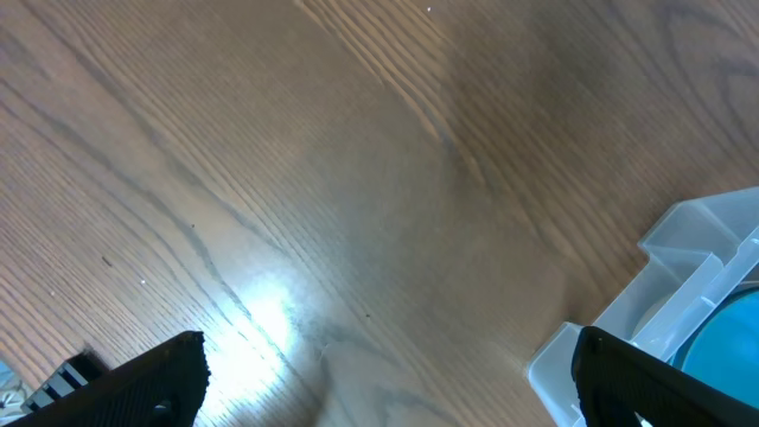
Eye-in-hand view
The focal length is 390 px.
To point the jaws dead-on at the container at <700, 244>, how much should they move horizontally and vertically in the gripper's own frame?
You'd move 276mm to the right and 97mm down.
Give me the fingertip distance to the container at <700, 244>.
363mm in a straight line.
